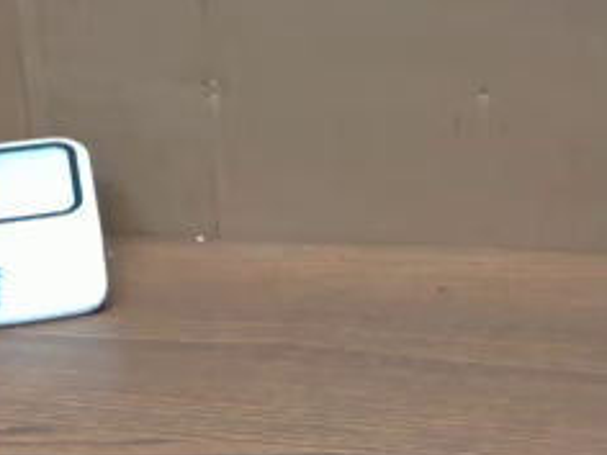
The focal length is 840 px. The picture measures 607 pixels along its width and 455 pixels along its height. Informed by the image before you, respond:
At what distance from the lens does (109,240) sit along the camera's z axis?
662 mm

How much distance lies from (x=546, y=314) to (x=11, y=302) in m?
0.34

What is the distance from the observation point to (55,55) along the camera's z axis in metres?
0.63

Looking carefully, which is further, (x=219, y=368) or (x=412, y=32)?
(x=412, y=32)

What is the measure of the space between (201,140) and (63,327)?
7.29 inches

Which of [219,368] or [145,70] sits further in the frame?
[145,70]

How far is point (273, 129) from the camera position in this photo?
624 mm

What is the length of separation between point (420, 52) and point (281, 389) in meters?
0.26

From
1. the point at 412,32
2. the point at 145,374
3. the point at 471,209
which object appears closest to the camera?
the point at 145,374

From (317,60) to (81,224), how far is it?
20.4cm

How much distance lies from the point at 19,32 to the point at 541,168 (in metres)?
0.40

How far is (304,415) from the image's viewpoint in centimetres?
43.8

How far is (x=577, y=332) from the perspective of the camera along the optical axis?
20.12 inches

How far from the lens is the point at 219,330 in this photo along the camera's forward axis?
52.3 cm

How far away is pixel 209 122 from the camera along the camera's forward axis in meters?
0.63

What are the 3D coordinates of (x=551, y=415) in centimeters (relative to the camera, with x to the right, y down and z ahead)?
(12.7, 9.7, 43.2)

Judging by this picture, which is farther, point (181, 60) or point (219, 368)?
point (181, 60)

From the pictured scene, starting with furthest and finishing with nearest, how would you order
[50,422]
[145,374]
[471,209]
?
[471,209] > [145,374] > [50,422]

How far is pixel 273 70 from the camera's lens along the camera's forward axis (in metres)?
0.61

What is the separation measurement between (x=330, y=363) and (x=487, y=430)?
4.02 inches

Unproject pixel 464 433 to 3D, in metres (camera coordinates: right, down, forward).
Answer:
(0.080, 0.104, 0.422)

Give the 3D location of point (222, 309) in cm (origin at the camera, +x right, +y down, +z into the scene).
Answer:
(-5.4, 5.5, 54.9)

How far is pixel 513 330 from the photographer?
51.6cm
